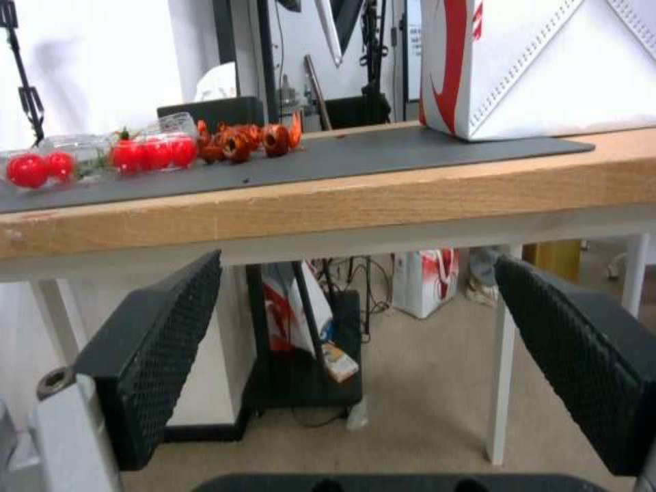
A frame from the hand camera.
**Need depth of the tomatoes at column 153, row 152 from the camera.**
38.6 cm

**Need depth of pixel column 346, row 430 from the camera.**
110.2 cm

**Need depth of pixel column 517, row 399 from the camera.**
110.2 cm

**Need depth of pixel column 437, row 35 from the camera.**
36.4 cm

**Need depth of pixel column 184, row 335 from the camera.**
9.6 cm

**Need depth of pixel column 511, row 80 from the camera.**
28.7 cm

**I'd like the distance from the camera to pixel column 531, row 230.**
21.4 cm

